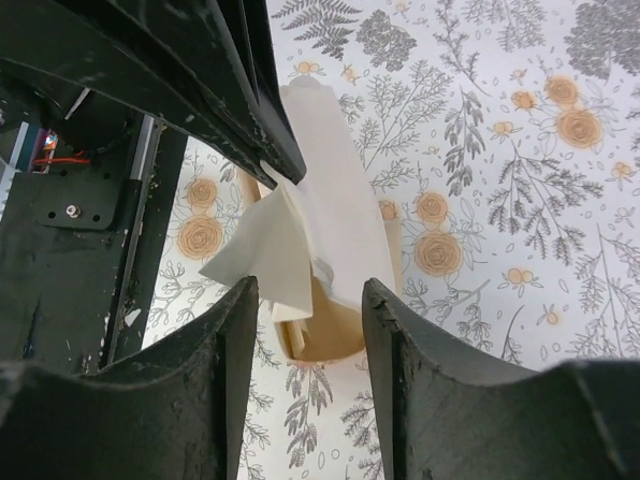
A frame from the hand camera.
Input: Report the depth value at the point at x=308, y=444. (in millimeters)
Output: 312 mm.
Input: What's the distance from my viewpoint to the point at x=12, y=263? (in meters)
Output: 0.350 m.
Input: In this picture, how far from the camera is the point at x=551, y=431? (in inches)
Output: 1.5 in.
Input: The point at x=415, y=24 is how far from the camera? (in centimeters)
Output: 42.1 cm.
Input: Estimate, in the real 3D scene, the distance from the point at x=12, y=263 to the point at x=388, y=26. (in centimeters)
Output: 41.1 cm.
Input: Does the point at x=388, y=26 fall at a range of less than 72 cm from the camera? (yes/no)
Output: Yes.
